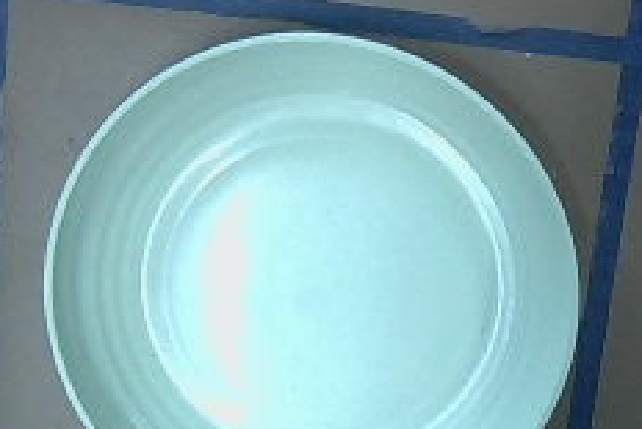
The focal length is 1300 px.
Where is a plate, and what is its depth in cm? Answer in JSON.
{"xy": [311, 261], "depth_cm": 49.0}
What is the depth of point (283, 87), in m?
0.47
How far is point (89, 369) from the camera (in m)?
0.49
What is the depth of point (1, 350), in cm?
50.5
